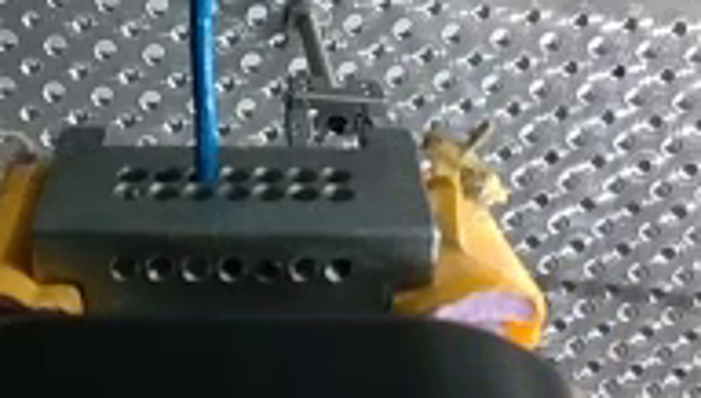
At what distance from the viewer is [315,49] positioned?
39.2cm

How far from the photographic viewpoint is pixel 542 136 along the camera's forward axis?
47.3cm

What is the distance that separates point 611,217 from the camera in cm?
49.3

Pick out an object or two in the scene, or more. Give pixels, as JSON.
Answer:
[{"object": "connector", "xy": [209, 140]}]

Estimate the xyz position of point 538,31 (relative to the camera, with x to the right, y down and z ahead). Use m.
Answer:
(0.076, -0.068, 0.452)

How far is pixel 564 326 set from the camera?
516 millimetres

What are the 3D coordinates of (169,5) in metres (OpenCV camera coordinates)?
(-0.072, -0.077, 0.429)

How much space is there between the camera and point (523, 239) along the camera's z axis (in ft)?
1.617

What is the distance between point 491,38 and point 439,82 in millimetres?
27

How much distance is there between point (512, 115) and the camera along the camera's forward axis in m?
0.469

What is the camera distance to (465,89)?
45.9 centimetres

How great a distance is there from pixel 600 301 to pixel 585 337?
0.019m

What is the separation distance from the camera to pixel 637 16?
0.455 metres
